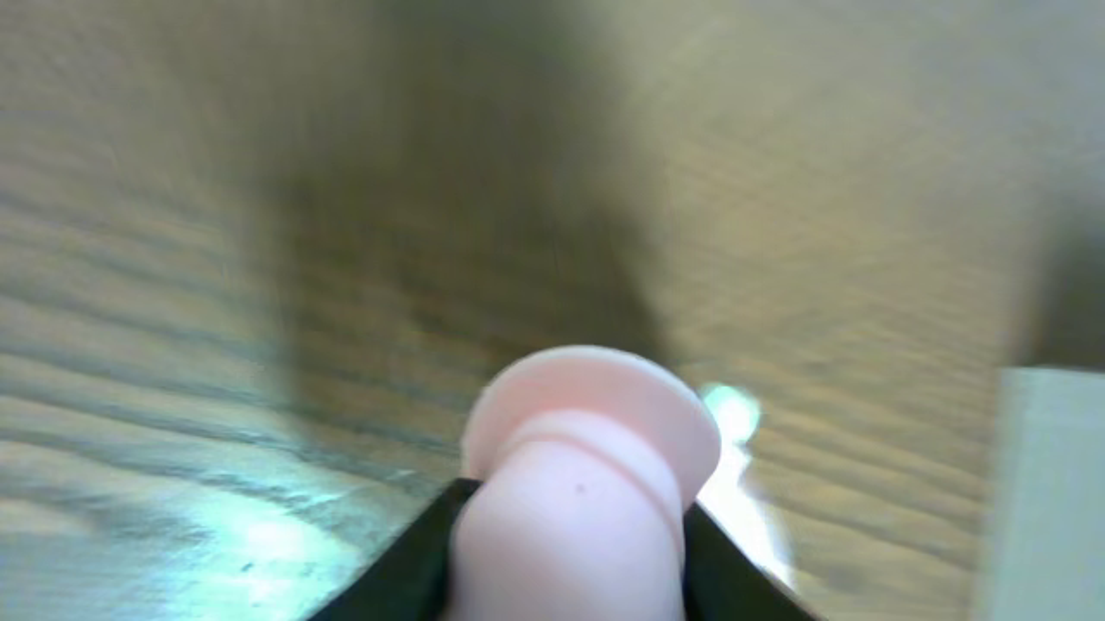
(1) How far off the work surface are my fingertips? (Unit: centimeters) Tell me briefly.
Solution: I'd estimate 6.9 centimetres.
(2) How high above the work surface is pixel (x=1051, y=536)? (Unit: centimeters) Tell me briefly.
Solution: It's 2.3 centimetres up.
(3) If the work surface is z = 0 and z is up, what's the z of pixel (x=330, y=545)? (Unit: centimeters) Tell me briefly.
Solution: Its height is 0.0 centimetres.
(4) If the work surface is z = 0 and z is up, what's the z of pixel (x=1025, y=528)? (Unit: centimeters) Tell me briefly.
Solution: Its height is 1.5 centimetres.
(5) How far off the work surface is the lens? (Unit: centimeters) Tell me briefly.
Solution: It's 15.9 centimetres up.
